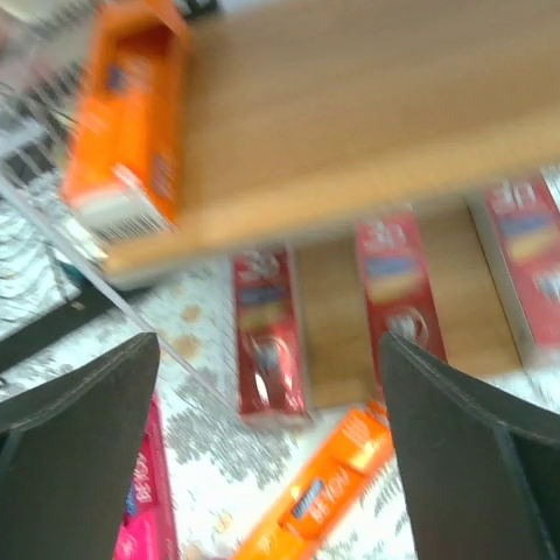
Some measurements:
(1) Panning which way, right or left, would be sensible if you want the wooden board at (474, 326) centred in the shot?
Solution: right
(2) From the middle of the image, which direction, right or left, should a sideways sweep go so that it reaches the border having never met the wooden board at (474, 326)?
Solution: left
